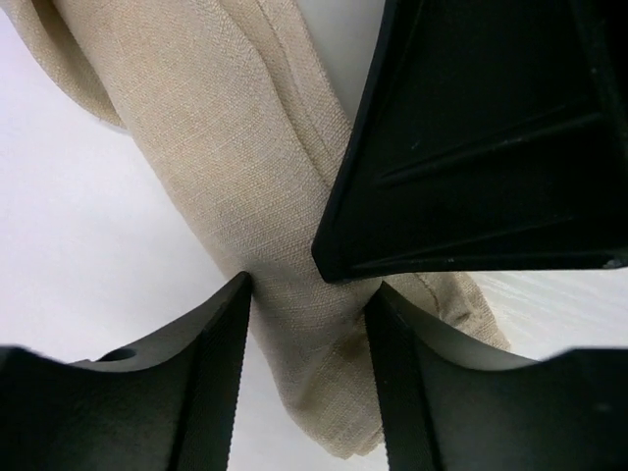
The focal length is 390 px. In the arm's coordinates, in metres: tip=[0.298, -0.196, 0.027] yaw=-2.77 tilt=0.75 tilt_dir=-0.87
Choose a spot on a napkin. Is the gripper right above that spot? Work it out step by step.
Napkin: at (226, 148)
Where the gripper would land: (306, 284)
Gap right in the picture ≈ -0.029 m
Gap up in the picture ≈ 0.052 m
Picture right, in the arm's axes = (cos(yaw), sin(yaw)) = (cos(-2.77), sin(-2.77)) = (-0.932, -0.363)
Picture up, in the arm's axes = (-sin(yaw), cos(yaw)) = (0.363, -0.932)
Move = gap right × picture right + gap up × picture up = -0.029 × (-0.932, -0.363) + 0.052 × (0.363, -0.932) = (0.046, -0.038) m
Target = tip + move = (0.298, -0.196) + (0.046, -0.038) = (0.344, -0.234) m
Length of the move = √(0.046² + (-0.038)²) = 0.060 m
Lined up (within 0.02 m)? 0.060 ≥ 0.02, so no
